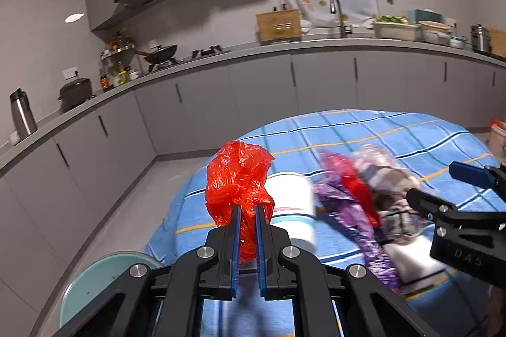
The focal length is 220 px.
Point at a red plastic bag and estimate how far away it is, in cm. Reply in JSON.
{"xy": [237, 174], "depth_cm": 15.0}
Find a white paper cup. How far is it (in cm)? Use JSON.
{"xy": [291, 192], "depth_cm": 22.3}
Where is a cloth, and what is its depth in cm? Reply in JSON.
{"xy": [340, 204], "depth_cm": 23.2}
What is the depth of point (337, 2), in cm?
132.4
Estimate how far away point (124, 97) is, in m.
1.448
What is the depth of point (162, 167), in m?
1.780
